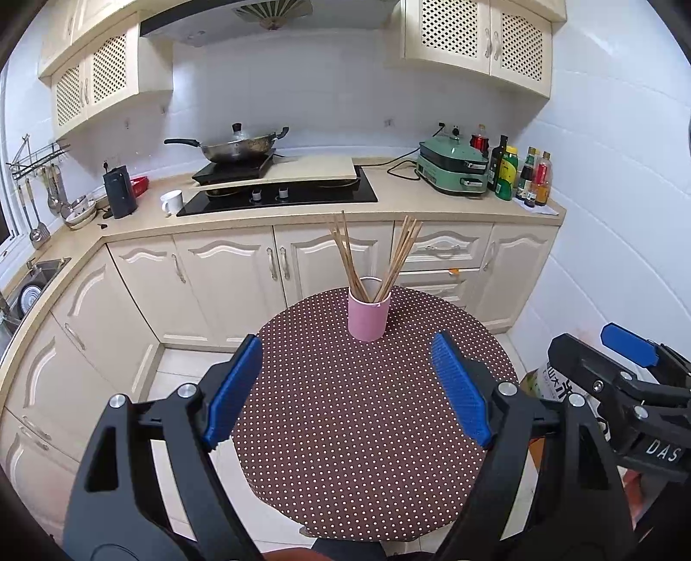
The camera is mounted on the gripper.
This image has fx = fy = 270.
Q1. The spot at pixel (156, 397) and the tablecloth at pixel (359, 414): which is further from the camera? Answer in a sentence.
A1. Given the spot at pixel (156, 397) and the tablecloth at pixel (359, 414), the farther one from the lens is the spot at pixel (156, 397).

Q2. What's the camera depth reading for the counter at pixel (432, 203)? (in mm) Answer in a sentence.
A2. The camera sees the counter at pixel (432, 203) at a depth of 903 millimetres.

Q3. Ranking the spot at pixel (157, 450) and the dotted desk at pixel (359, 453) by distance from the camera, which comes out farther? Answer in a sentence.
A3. Between the spot at pixel (157, 450) and the dotted desk at pixel (359, 453), the more distant from the lens is the spot at pixel (157, 450).

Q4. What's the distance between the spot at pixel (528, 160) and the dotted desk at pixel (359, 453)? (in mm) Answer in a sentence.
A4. The estimated distance from the dotted desk at pixel (359, 453) to the spot at pixel (528, 160) is 1244 millimetres.

